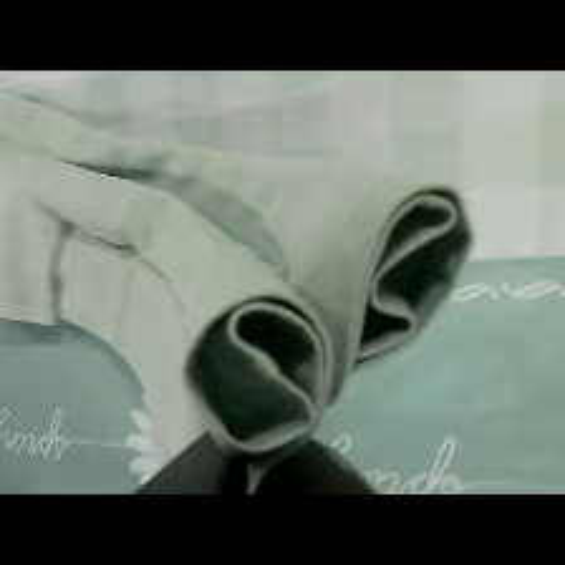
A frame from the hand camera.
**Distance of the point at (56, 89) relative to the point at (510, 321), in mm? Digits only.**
384

